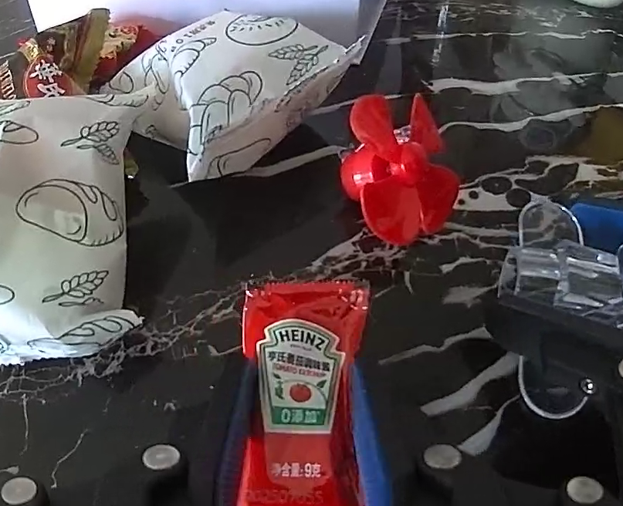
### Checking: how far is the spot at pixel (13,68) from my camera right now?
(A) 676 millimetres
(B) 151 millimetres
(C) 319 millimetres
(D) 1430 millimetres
B

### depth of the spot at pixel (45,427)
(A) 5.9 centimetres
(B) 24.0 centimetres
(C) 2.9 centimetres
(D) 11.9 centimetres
D

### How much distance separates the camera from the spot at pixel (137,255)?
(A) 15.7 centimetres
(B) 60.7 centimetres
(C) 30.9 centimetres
A

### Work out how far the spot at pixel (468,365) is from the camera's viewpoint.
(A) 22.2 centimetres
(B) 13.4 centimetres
B

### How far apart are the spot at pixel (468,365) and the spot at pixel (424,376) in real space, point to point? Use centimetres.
1.5 centimetres

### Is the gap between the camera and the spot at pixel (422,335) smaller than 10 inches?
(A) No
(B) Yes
B

